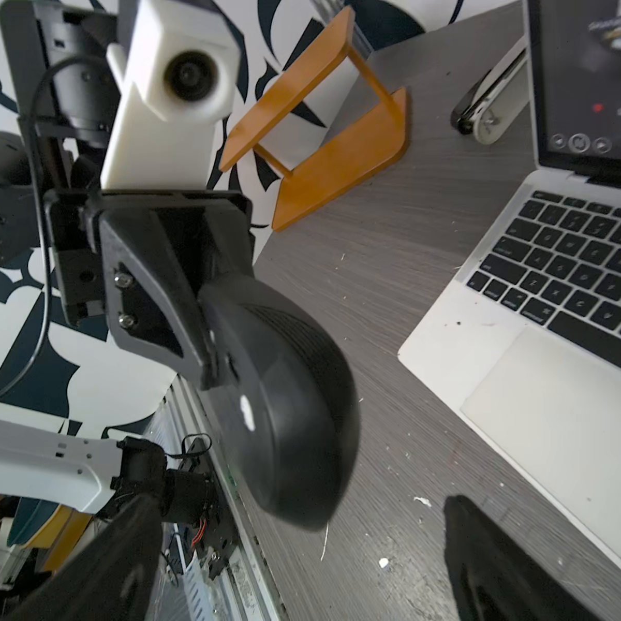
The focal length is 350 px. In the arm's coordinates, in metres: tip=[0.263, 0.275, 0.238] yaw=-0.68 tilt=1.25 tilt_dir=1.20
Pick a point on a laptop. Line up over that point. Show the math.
Laptop: at (617, 341)
Where the gripper would land: (309, 511)
Offset right in the picture: about 0.093 m
Offset up in the picture: about 0.115 m
Picture right, in the arm's axes = (cos(yaw), sin(yaw)) = (cos(-0.68), sin(-0.68)) = (0.778, -0.629)
Picture up, in the arm's axes = (-sin(yaw), cos(yaw)) = (0.629, 0.778)
Move = offset right * picture right + offset up * picture up = 0.093 * (0.778, -0.629) + 0.115 * (0.629, 0.778) = (0.145, 0.031) m
Goal = tip + move = (0.263, 0.275) + (0.145, 0.031) = (0.408, 0.306) m
Length of the move = sqrt(0.145^2 + 0.031^2) = 0.148 m
Lined up already (within 0.02 m)? 0.148 >= 0.02, so no
